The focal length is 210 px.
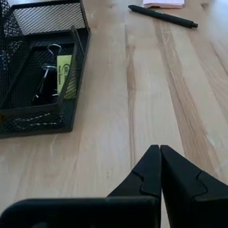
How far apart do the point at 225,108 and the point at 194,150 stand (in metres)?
0.061

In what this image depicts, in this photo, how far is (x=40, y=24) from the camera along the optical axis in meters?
0.334

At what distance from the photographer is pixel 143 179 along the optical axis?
6.7 cm

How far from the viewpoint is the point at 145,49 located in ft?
0.933

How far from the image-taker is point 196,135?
180 mm

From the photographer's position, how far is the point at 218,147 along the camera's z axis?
0.551 feet

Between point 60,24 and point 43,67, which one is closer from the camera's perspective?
point 43,67

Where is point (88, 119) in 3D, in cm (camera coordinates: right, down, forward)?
(-2.5, 0.6, 21.3)

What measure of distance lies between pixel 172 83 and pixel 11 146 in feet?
0.585

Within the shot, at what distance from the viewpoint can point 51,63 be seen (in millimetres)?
256

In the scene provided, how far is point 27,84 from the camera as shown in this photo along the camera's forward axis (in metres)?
0.234

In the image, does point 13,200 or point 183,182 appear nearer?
point 183,182

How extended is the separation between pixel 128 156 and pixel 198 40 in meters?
0.209

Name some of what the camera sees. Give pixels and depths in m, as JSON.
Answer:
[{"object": "black clip", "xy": [48, 82], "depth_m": 0.232}]

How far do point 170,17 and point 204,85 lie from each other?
0.165 meters

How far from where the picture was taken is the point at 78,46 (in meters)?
0.260

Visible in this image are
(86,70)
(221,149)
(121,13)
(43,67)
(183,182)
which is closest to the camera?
(183,182)

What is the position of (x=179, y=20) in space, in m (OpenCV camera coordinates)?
(0.104, -0.148, 0.316)
